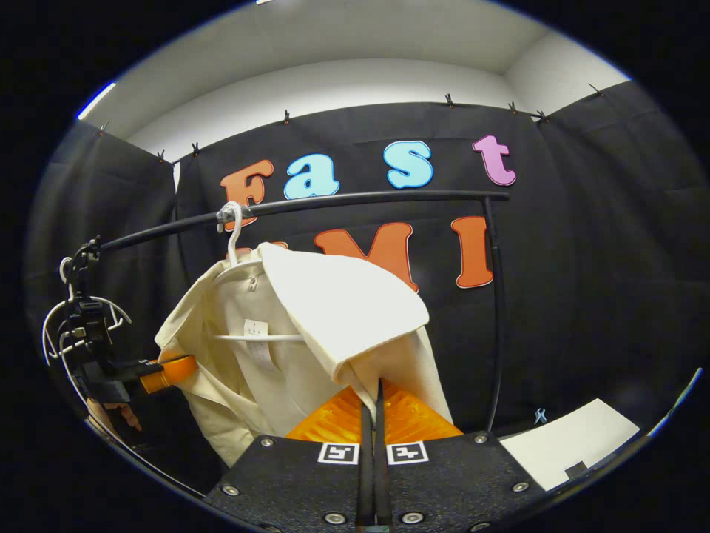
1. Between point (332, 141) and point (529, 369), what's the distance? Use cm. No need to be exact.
The estimated distance from point (529, 369) to point (332, 141) is 160 centimeters.
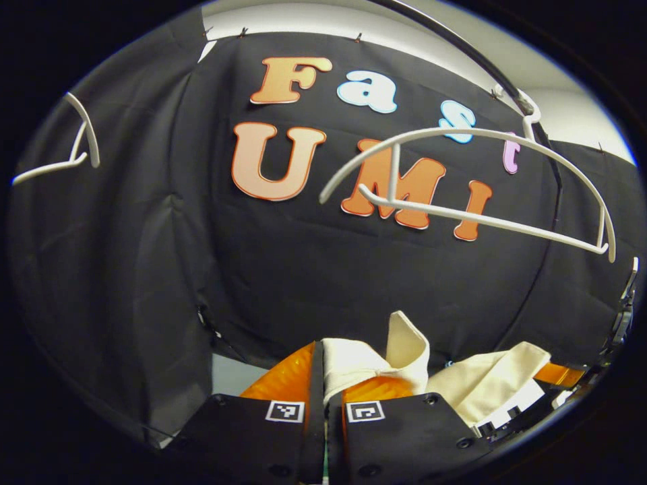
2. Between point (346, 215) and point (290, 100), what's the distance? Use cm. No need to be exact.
The estimated distance from point (290, 100) to point (346, 215) is 52 centimeters.
